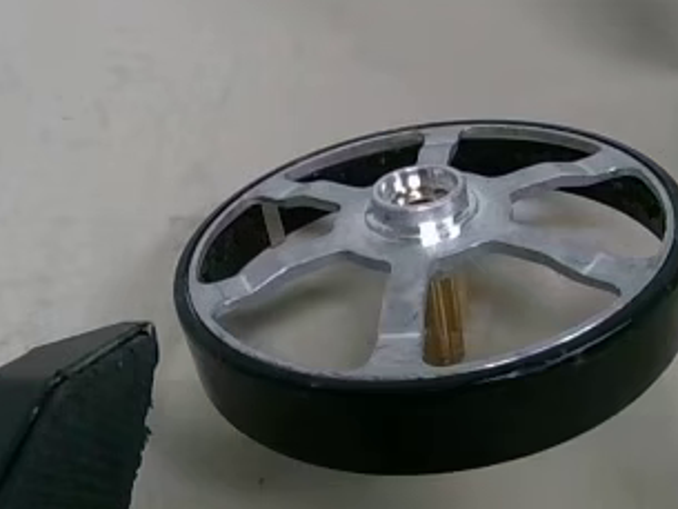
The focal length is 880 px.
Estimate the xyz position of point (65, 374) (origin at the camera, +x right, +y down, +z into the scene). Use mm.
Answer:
(-25, 11, 81)

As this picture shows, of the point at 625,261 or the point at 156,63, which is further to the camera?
the point at 156,63

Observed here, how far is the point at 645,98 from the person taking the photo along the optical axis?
0.673 ft

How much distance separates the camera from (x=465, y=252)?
130 mm

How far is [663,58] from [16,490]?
195 millimetres

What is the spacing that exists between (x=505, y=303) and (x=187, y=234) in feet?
0.21

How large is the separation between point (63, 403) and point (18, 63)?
0.16m

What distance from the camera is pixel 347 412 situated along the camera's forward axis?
0.354ft

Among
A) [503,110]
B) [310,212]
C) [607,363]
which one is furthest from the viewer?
[503,110]

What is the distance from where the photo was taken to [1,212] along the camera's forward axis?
0.18 m

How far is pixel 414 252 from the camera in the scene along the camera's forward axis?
13.1cm

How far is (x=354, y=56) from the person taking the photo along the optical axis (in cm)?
21.7

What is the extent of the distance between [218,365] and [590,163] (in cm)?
7.3

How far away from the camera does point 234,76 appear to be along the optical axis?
8.37 inches

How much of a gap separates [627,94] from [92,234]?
0.13 metres

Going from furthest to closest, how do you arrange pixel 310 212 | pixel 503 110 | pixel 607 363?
pixel 503 110, pixel 310 212, pixel 607 363

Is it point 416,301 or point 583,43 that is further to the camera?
point 583,43

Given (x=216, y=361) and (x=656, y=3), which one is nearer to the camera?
(x=216, y=361)

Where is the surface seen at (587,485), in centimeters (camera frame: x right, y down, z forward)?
(3.8, 3.6, 13.2)

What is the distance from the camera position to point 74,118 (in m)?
0.20

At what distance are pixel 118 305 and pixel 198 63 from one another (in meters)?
0.08

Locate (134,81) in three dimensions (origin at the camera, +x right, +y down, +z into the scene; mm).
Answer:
(-49, -41, 213)

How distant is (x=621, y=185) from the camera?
0.481ft
